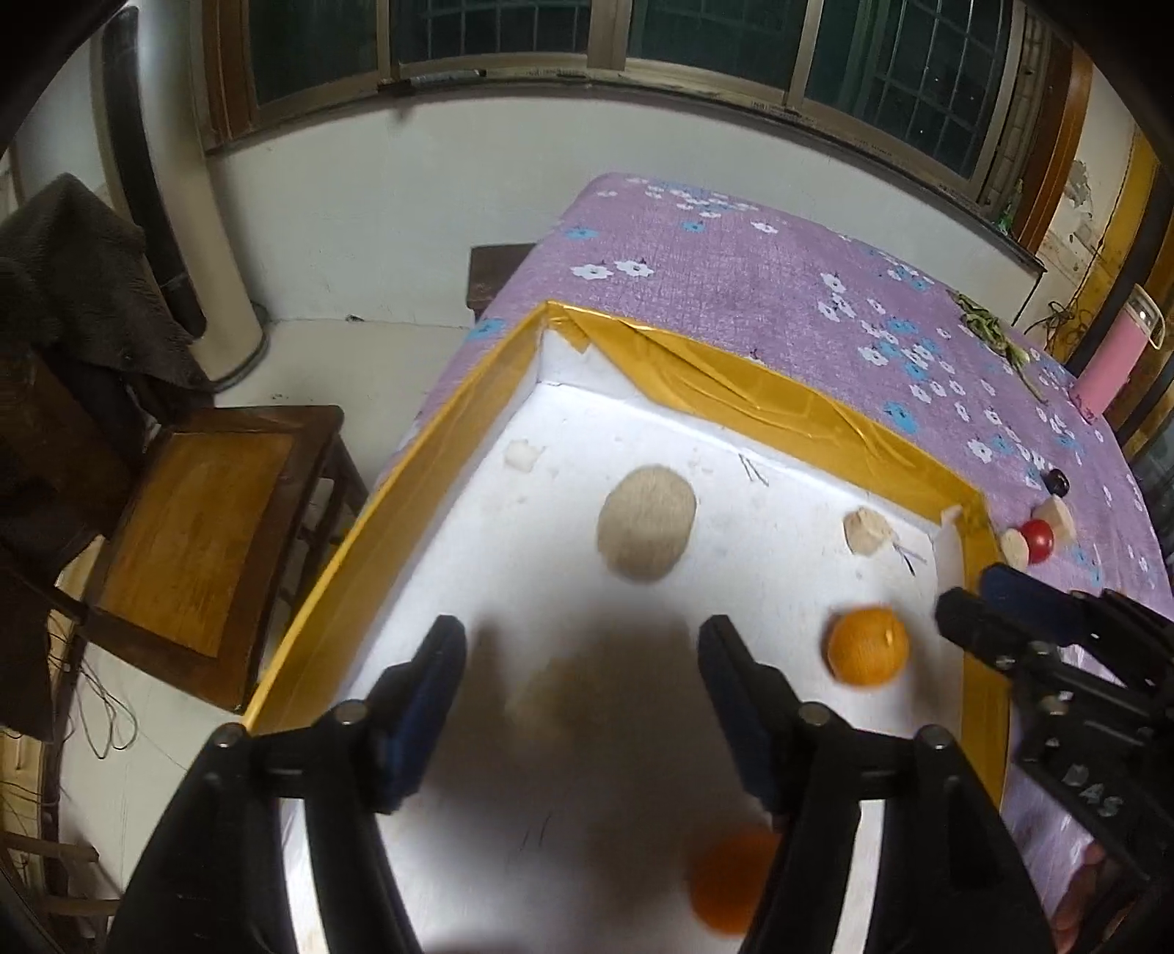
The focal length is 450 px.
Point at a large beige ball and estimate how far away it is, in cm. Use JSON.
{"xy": [646, 525], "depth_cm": 13.5}
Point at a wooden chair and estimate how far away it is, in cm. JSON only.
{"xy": [197, 543], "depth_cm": 43.2}
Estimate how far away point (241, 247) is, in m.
1.146
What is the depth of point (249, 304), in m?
1.231
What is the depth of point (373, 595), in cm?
12.3
